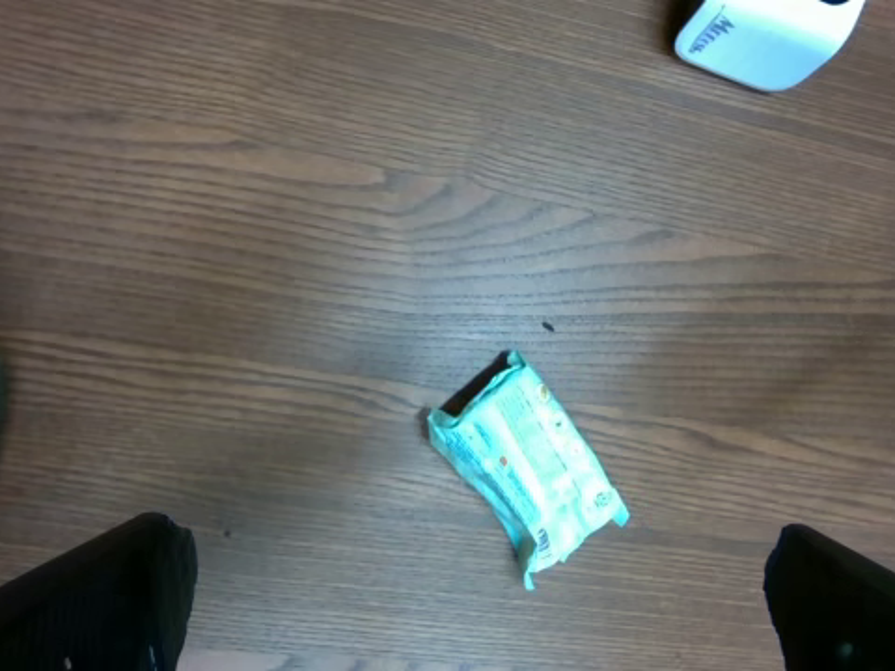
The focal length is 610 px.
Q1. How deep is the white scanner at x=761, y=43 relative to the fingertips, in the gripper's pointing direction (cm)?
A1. approx. 32.8 cm

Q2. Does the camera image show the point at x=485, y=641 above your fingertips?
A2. no

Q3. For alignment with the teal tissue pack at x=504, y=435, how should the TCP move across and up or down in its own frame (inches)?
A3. right: 0.6 in, then down: 4.9 in

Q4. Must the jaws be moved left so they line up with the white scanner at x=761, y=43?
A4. no

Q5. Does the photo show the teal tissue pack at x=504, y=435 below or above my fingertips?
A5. above

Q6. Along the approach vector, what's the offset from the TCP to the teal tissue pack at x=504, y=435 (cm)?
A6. approx. 20.8 cm

